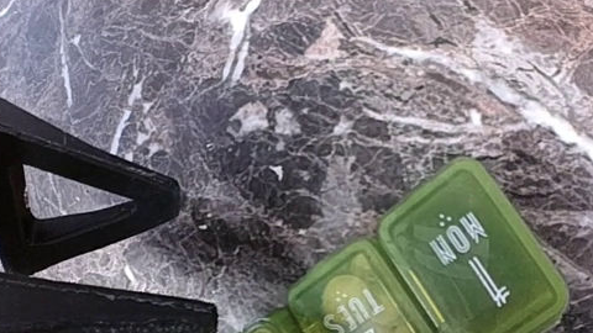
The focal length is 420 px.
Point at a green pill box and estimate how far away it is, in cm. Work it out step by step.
Location: (461, 246)
Endpoints: (419, 300), (527, 227)
Apparent size = √((527 − 419)² + (300 − 227)²) = 130 px
Physical size ≈ 2.8 cm
Depth = focal length × physical size ÷ apparent size = 420 × 2.8 ÷ 130 = 9.0 cm
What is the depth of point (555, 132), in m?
0.101
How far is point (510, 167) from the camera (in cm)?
10.6
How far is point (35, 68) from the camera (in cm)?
21.1
